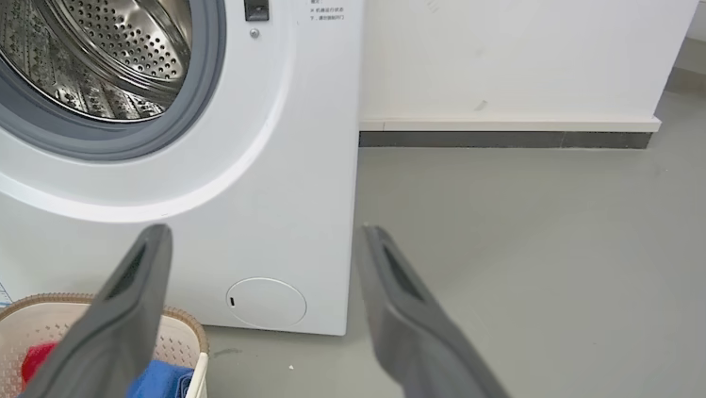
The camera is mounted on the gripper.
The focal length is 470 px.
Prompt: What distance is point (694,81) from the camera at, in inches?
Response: 55.0in

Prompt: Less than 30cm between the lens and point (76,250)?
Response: No

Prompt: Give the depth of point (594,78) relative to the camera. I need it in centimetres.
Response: 108.9cm

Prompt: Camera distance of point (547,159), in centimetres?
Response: 113.6cm

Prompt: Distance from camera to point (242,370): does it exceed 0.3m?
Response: Yes

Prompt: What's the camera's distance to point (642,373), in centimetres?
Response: 70.2cm

